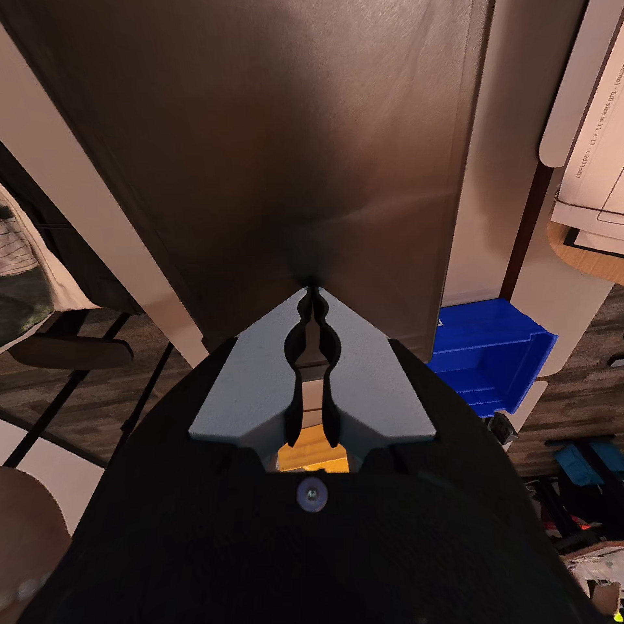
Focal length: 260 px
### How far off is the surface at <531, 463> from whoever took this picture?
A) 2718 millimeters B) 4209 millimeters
A

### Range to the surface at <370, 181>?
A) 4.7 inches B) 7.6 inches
A

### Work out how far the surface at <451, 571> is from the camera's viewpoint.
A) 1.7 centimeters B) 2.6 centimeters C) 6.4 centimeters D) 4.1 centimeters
D

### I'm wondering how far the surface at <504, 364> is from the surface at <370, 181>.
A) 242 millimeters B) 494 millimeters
B

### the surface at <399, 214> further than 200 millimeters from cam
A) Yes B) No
B

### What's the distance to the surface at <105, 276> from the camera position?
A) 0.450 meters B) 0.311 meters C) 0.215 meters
A

